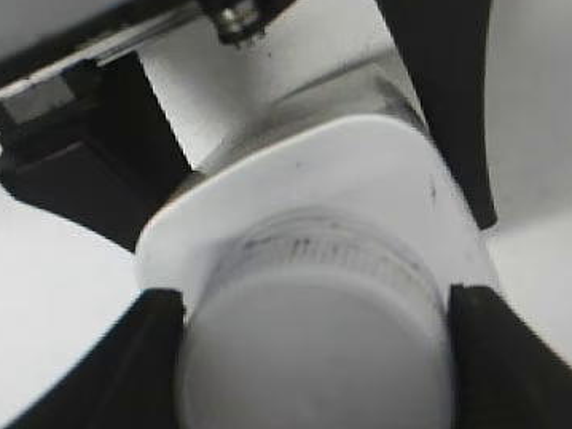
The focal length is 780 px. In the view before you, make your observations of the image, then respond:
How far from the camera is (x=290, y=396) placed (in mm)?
102

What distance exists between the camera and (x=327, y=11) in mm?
216

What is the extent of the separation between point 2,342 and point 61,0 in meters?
0.210

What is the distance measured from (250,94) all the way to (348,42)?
3.2 centimetres

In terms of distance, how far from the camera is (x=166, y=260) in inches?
5.19

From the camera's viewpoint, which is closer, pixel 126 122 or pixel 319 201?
pixel 319 201

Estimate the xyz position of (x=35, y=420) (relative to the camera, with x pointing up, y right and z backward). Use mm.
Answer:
(-21, -26, -85)

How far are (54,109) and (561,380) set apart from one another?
4.29 inches

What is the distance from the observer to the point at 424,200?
123 mm

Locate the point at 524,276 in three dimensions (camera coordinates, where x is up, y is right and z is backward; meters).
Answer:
(-0.018, 0.069, -0.225)

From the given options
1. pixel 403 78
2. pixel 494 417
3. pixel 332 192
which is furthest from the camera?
pixel 403 78

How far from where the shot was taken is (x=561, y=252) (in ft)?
0.728

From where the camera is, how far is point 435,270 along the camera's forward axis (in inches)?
4.84

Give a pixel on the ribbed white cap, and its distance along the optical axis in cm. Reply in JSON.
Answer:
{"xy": [314, 404], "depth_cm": 10.1}

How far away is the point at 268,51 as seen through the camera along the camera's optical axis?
0.221 metres

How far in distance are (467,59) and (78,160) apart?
75 mm

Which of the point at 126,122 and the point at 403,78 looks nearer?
the point at 126,122

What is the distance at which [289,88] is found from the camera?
0.222 m
